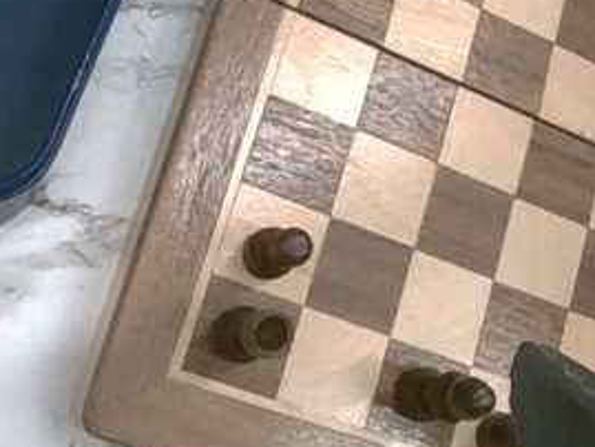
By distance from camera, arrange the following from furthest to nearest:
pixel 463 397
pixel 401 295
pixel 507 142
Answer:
1. pixel 507 142
2. pixel 401 295
3. pixel 463 397

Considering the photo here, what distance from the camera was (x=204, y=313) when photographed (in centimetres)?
28.3

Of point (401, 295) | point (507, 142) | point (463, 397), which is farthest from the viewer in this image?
point (507, 142)

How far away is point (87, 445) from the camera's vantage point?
11.46 inches

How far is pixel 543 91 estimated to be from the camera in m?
0.335

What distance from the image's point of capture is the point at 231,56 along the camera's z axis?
0.971ft

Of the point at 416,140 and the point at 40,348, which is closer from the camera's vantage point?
the point at 40,348

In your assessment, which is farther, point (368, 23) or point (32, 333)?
point (368, 23)

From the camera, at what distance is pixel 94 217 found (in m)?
0.301

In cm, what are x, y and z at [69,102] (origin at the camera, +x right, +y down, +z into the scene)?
(-5.9, -3.1, 24.5)

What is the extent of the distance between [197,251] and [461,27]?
120mm

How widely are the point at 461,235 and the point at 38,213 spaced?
0.136 meters

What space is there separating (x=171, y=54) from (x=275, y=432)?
0.127m

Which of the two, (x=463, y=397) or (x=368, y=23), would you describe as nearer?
(x=463, y=397)

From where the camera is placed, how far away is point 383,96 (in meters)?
0.313

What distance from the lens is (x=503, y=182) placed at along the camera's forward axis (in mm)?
325

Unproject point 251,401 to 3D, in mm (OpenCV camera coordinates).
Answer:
(-14, 53, 285)

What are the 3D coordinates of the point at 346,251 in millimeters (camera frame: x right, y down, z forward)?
(15, 9, 302)

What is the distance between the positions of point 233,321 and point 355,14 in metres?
0.109

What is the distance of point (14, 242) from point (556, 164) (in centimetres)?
18.3

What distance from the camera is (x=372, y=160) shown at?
0.309 m

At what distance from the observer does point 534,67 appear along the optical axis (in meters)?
0.336

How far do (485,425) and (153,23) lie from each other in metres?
0.170
